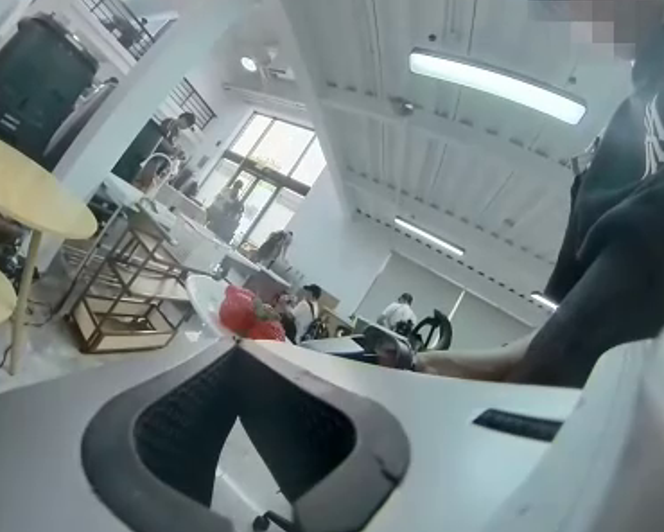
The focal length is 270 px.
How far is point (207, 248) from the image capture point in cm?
132.7

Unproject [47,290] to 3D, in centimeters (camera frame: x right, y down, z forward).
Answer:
(-152.5, 24.5, 99.6)

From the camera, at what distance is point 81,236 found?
0.51 m

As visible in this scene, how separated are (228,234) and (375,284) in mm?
2788

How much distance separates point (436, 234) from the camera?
419.1 cm

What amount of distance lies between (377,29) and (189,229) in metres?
1.99

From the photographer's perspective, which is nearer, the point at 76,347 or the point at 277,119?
the point at 76,347

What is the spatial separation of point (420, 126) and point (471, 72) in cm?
90.2

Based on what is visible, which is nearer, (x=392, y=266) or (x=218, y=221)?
(x=218, y=221)

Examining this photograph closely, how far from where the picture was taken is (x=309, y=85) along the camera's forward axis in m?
2.27

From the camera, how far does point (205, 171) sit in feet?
15.62

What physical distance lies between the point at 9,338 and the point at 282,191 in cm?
478.0

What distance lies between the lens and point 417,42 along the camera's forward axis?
1606 millimetres

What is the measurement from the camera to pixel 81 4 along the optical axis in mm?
2077

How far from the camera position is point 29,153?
76.9 centimetres

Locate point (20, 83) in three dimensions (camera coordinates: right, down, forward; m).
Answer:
(-1.475, -0.832, 0.532)

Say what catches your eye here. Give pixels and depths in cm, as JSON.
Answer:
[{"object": "strawberries", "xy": [246, 315], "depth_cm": 22.7}]

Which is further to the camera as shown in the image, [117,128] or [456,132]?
[456,132]
